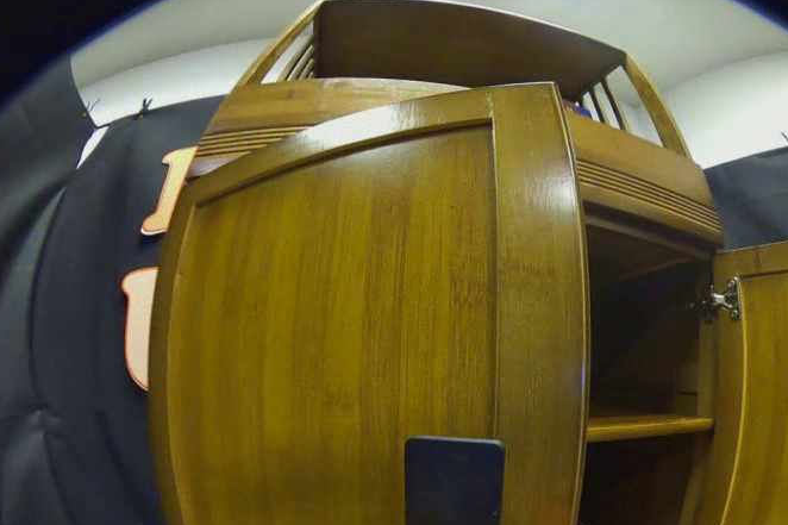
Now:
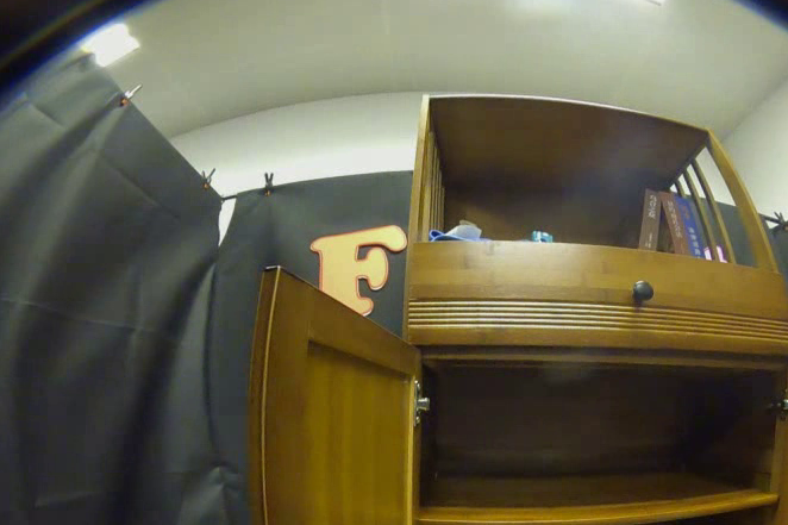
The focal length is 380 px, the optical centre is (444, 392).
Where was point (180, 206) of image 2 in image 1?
[52, 133]
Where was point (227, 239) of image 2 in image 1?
[87, 162]
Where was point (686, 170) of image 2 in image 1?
[594, 89]
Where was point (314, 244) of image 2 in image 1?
[167, 157]
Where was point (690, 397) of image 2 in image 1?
hidden
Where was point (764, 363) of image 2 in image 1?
[684, 246]
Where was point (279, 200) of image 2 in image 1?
[148, 123]
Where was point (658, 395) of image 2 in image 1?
hidden
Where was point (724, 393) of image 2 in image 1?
[623, 305]
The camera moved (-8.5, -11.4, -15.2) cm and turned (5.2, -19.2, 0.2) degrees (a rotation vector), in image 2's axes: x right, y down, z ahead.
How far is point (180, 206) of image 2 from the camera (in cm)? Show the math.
In image 1: (52, 133)
Lens distortion: too large to triangulate
Depth by eye ≈ 74.8 cm
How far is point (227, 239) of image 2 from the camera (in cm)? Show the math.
In image 1: (87, 162)
Lens distortion: too large to triangulate
Depth by eye ≈ 97.8 cm
